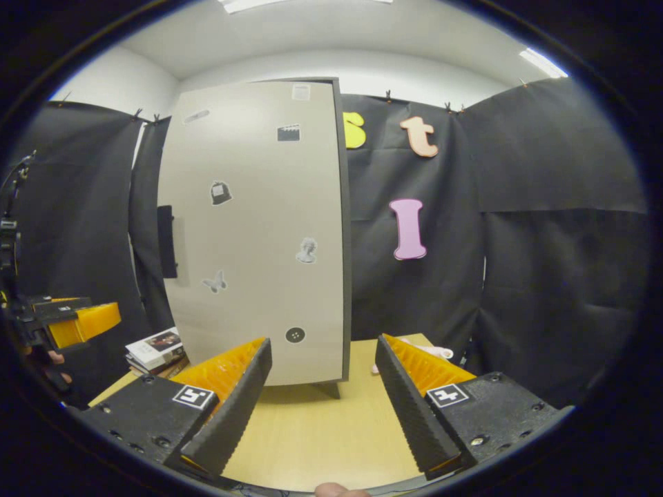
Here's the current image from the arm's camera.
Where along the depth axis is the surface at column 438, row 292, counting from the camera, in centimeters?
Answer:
The camera is 82.8 centimeters from the surface at column 438, row 292.
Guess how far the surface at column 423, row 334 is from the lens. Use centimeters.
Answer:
Looks like 84.4 centimeters.
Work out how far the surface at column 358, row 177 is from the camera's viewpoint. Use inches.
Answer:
Approximately 30.8 inches.
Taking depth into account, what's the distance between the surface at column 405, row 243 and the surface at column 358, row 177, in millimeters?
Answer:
The distance is about 332 millimeters.
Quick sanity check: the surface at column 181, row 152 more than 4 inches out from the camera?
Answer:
Yes
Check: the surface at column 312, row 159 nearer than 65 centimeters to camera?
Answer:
Yes
